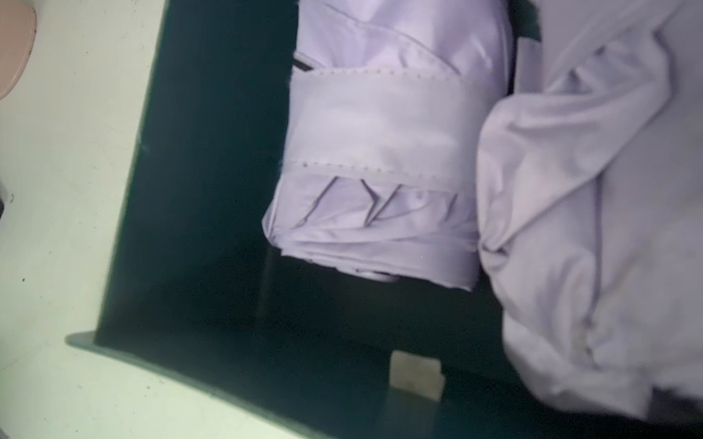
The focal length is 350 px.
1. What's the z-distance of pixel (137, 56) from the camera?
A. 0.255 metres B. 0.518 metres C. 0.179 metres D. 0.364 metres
A. 0.255 metres
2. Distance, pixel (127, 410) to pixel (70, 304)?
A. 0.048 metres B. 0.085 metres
B. 0.085 metres
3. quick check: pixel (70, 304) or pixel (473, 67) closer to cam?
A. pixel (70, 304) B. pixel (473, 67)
B. pixel (473, 67)
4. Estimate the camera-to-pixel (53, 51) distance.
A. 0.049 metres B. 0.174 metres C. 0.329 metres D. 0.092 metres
C. 0.329 metres
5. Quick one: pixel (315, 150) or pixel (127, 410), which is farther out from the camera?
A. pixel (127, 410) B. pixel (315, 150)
A. pixel (127, 410)
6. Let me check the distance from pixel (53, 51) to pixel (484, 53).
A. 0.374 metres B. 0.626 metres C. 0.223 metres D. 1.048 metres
A. 0.374 metres
